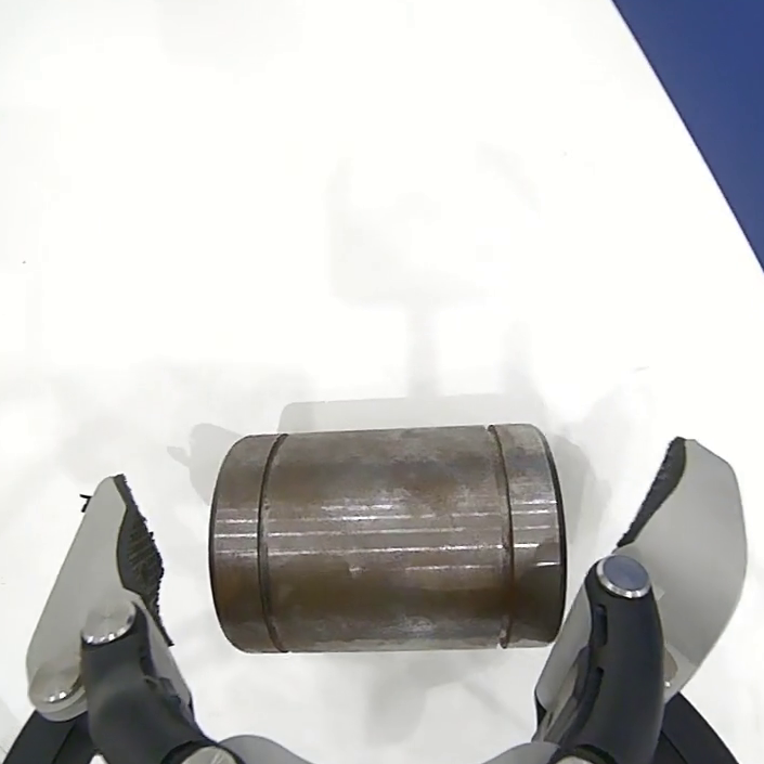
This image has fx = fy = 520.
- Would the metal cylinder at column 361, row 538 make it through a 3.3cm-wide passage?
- no
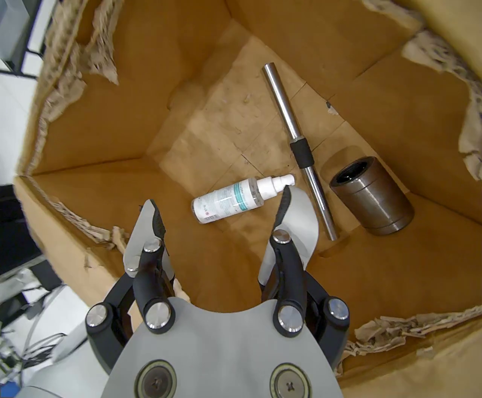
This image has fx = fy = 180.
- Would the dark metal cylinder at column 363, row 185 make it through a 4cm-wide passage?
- no
